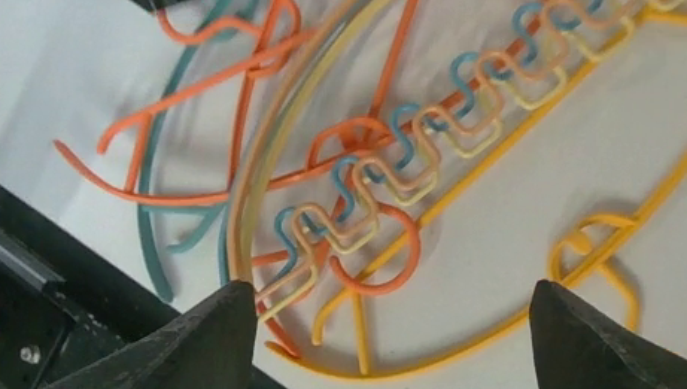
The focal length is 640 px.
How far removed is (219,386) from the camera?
11.8 centimetres

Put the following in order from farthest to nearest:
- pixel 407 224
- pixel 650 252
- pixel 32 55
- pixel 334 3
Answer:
pixel 32 55 > pixel 334 3 > pixel 407 224 > pixel 650 252

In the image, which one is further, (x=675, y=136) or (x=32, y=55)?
(x=32, y=55)

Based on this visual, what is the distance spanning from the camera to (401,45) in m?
0.435

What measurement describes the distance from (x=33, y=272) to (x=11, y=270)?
0.060ft

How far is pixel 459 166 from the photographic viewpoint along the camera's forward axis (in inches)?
16.06

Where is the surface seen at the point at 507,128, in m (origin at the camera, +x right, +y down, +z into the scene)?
(0.104, -0.041, 0.398)

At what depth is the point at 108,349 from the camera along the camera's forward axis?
0.482 metres

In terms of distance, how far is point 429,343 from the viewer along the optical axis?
1.309 ft

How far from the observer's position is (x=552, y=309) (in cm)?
12.5

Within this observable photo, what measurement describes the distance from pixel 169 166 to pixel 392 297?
0.197 meters

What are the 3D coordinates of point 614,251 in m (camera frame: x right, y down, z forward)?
(0.158, 0.033, 0.360)

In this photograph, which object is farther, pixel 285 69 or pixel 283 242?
pixel 285 69

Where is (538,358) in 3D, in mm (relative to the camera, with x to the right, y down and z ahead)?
(42, 35, 134)

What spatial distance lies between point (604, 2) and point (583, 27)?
0.020m

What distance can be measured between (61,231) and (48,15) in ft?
0.593

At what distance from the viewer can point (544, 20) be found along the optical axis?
37.2 cm

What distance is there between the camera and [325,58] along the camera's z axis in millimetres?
428

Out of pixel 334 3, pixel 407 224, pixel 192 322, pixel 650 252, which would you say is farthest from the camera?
pixel 334 3

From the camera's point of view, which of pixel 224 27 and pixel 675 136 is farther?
pixel 224 27

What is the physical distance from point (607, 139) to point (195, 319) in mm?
324

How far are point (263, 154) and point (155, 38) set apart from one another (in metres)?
0.159

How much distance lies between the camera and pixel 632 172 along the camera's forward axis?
0.368 m
